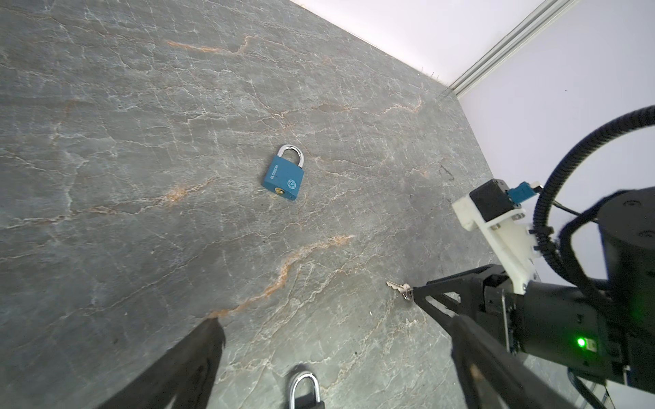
### With y growing downward, would a filter keeping objects whose y is smaller than the y of the silver key at pixel column 403, row 288 keep the blue padlock?
yes

### If motion from the silver key at pixel column 403, row 288's position to the blue padlock's position continued one more equal step, would it end up to the right or left of the blue padlock?
left

### Which way, right or left, should the view swing so the shot moves off the silver shackle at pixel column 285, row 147 and onto the silver key at pixel column 403, row 288?
right

